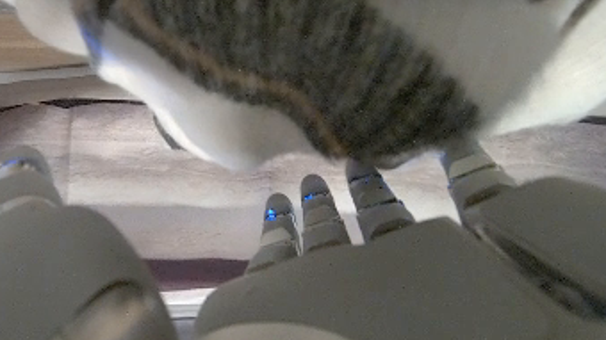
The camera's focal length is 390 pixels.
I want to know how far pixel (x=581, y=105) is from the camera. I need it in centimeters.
~14.5 centimeters

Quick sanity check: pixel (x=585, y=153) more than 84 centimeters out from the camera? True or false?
False

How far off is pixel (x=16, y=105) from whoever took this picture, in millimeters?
~432 millimeters

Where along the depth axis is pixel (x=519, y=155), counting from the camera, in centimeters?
~45.9 centimeters

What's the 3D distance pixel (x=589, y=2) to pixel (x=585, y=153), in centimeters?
~40.0 centimeters

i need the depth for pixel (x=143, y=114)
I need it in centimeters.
~41.3 centimeters

